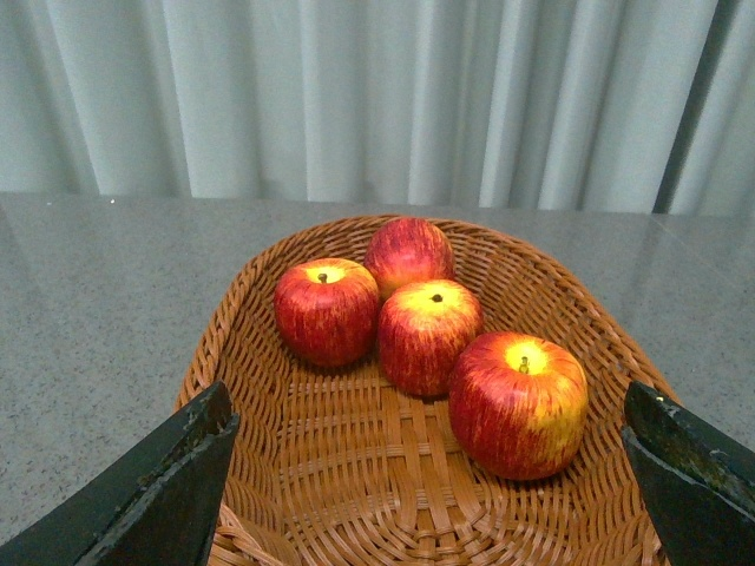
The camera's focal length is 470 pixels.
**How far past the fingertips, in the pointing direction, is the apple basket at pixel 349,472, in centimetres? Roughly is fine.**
about 9 cm

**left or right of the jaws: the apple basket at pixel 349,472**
left

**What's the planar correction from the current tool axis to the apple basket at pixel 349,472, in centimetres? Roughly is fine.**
left 2 cm / down 14 cm

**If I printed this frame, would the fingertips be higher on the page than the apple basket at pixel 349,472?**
yes

